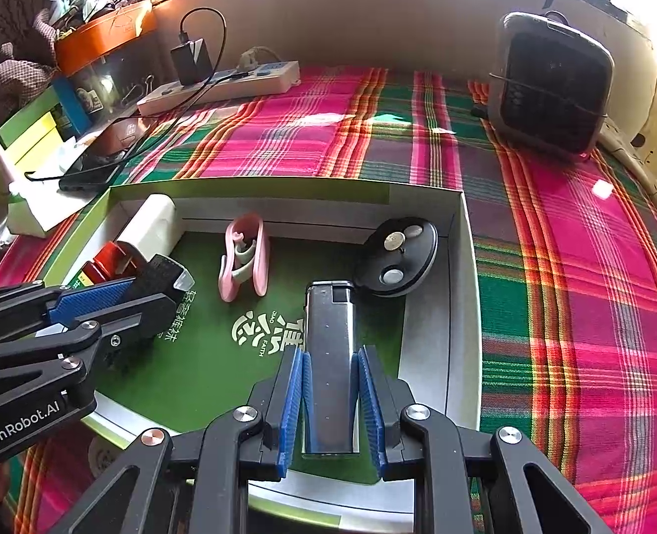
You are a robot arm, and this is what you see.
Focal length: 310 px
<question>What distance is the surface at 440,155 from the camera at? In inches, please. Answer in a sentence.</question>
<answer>From the viewpoint of this photo, the surface at 440,155 is 8.9 inches away.</answer>
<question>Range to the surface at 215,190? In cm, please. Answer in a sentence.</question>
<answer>The surface at 215,190 has a depth from the camera of 17.0 centimeters.</answer>
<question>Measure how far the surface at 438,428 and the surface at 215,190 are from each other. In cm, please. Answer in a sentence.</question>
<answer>The distance separating the surface at 438,428 and the surface at 215,190 is roughly 16.6 centimeters.</answer>
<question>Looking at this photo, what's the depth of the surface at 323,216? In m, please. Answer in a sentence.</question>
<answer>Looking through the camera, the surface at 323,216 is about 0.166 meters away.</answer>
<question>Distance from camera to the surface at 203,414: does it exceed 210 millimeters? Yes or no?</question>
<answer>no</answer>
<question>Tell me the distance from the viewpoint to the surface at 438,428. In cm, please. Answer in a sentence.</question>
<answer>The surface at 438,428 appears at a camera distance of 6.9 centimeters.</answer>
